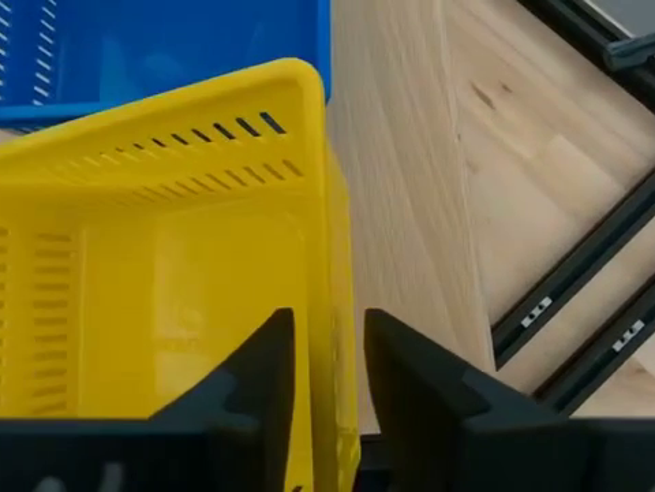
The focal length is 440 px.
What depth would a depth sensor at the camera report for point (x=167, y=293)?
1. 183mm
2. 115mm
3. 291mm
1
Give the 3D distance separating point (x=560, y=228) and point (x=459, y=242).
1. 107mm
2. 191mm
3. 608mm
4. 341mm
2
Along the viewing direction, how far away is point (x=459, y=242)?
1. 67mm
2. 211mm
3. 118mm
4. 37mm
2
